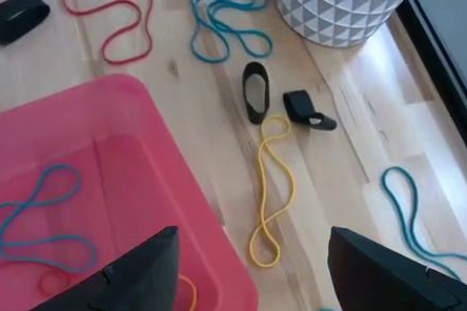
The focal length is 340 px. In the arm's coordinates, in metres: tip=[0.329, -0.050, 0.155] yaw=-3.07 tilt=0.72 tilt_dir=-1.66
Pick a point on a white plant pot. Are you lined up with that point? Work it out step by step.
White plant pot: at (337, 23)
Spot straight below the gripper: (212, 283)
Error right in the picture ≈ 0.112 m
Error up in the picture ≈ 0.240 m
Picture right, in the arm's axes = (cos(yaw), sin(yaw)) = (cos(-3.07), sin(-3.07)) = (-0.997, -0.072)
Picture up, in the arm's axes = (-sin(yaw), cos(yaw)) = (0.072, -0.997)
Move = error right × picture right + error up × picture up = 0.112 × (-0.997, -0.072) + 0.240 × (0.072, -0.997) = (-0.094, -0.247) m
New position = tip + move = (0.329, -0.050) + (-0.094, -0.247) = (0.235, -0.297) m
Distance to move = √((-0.094)² + (-0.247)²) = 0.264 m
Lined up (within 0.02 m)? 0.264 ≥ 0.02, so no
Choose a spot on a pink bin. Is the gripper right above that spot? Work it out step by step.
Pink bin: at (94, 128)
Spot straight below the gripper: (212, 283)
Error right in the picture ≈ -0.101 m
Error up in the picture ≈ 0.120 m
Picture right, in the arm's axes = (cos(yaw), sin(yaw)) = (cos(-3.07), sin(-3.07)) = (-0.997, -0.072)
Picture up, in the arm's axes = (-sin(yaw), cos(yaw)) = (0.072, -0.997)
Move = error right × picture right + error up × picture up = -0.101 × (-0.997, -0.072) + 0.120 × (0.072, -0.997) = (0.109, -0.112) m
New position = tip + move = (0.329, -0.050) + (0.109, -0.112) = (0.438, -0.162) m
Distance to move = √(0.109² + (-0.112)²) = 0.156 m
Lined up (within 0.02 m)? 0.156 ≥ 0.02, so no
